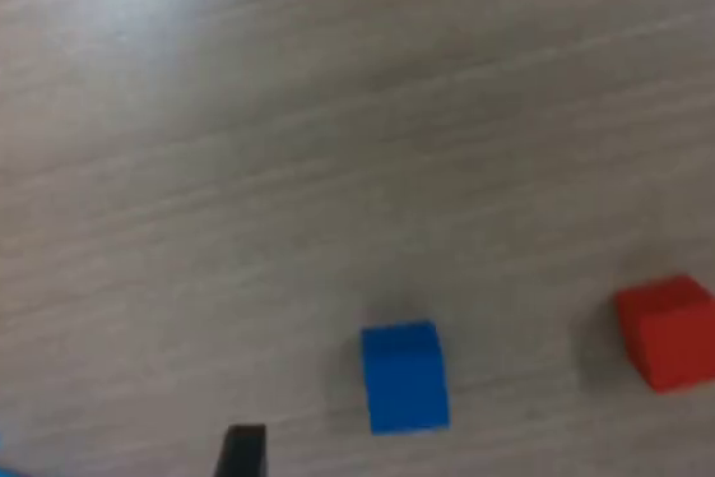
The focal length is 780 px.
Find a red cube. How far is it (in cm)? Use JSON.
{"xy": [671, 320], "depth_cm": 23.9}
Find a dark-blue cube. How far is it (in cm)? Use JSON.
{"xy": [404, 378], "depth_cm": 24.3}
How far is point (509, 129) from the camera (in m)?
0.254
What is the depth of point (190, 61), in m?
0.254
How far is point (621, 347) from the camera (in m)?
0.266
